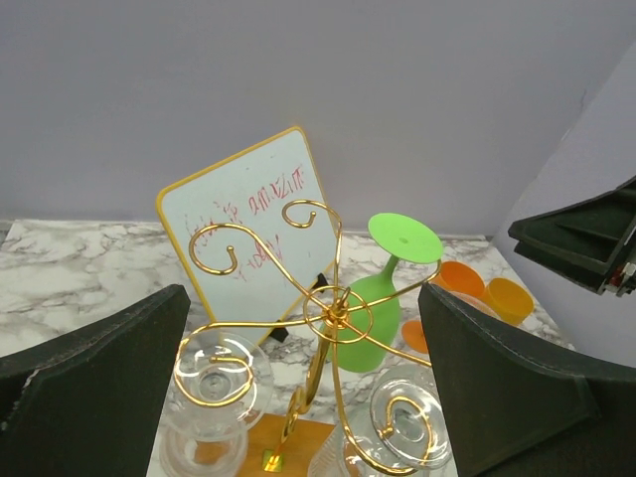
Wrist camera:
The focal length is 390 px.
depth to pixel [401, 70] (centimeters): 69.5
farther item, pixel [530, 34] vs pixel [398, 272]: pixel [398, 272]
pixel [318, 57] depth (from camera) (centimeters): 64.4
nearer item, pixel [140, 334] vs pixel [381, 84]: pixel [140, 334]
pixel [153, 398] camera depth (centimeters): 11.9
